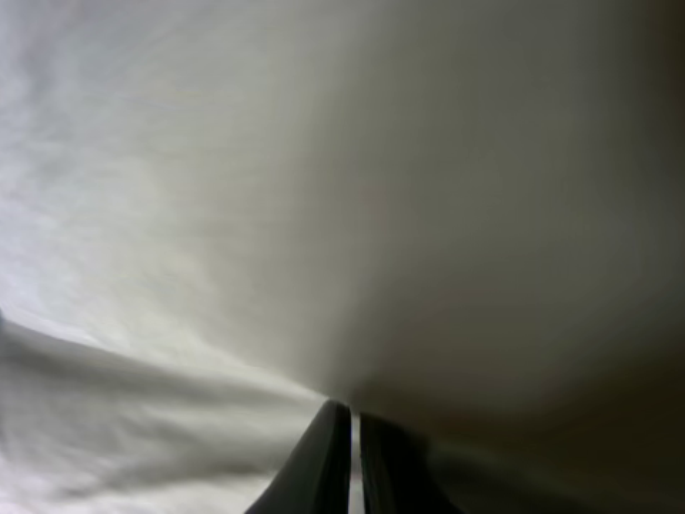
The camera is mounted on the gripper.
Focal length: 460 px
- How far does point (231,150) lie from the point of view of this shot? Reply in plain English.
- In camera coordinates, point (231,150) has a depth of 3.9 inches.
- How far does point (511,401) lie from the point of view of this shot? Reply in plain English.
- In camera coordinates, point (511,401) has a depth of 3.2 inches.
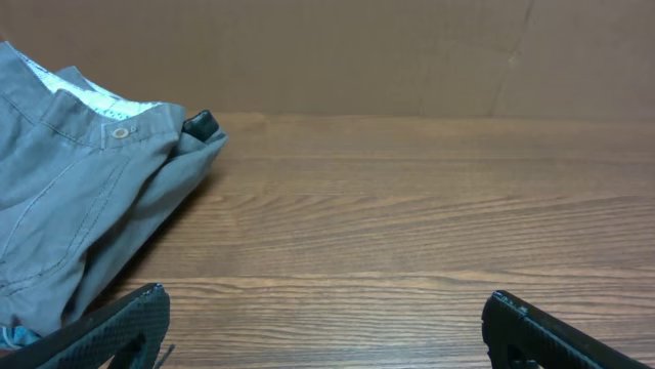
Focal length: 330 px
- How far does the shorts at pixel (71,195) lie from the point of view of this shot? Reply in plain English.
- In camera coordinates, the shorts at pixel (71,195) has a depth of 9.3 inches.
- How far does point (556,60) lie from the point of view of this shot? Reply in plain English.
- In camera coordinates, point (556,60) has a depth of 23.0 inches.
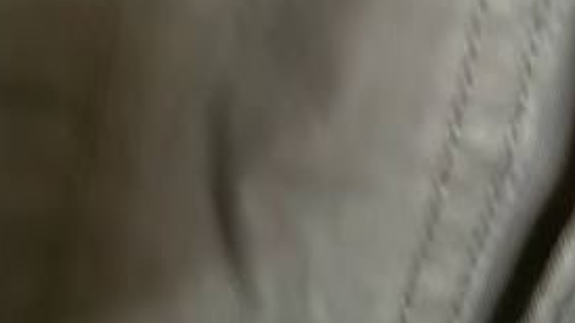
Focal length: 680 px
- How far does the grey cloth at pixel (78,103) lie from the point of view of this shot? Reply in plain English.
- In camera coordinates, the grey cloth at pixel (78,103) has a depth of 3.8 inches.
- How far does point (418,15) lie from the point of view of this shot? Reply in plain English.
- In camera coordinates, point (418,15) has a depth of 3.9 inches.
